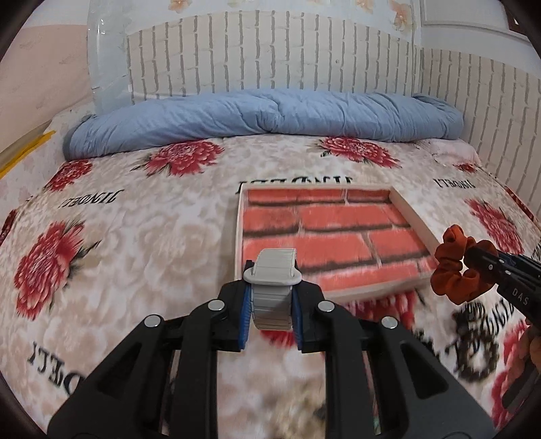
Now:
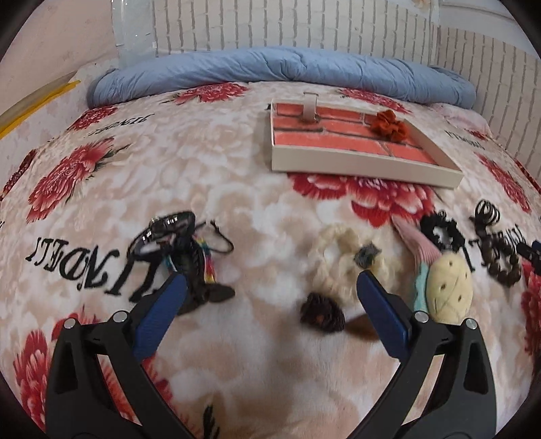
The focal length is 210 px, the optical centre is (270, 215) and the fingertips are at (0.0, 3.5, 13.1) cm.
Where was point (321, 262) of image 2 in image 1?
[284, 419]
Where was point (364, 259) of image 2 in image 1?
[321, 415]
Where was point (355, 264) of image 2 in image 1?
[314, 417]
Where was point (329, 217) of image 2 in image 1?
[295, 367]
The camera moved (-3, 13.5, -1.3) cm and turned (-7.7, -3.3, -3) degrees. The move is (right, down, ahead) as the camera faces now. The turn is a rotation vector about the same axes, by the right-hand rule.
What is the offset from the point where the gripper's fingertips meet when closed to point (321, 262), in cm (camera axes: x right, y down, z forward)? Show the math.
In image 1: (284, 419)
Lens distortion: too large to triangulate
Estimated depth ≈ 15.0 cm
Right of the camera ≈ 3.8 cm
Down from the camera ≈ 3.6 cm
From the fingertips = (right, down, depth) - fingertips = (3.8, 3.6, 15.0) - (0.0, 3.5, 13.1) = (3.8, 0.1, 1.9) cm
Between the fingers? no
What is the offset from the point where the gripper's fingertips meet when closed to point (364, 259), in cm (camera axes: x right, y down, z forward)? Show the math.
In image 1: (321, 415)
Lens distortion: too large to triangulate
Estimated depth ≈ 15.7 cm
Right of the camera ≈ 7.7 cm
Down from the camera ≈ 3.6 cm
From the fingertips = (right, down, depth) - fingertips = (7.7, 3.6, 15.7) - (0.0, 3.5, 13.1) = (7.7, 0.1, 2.6) cm
Between the fingers? no
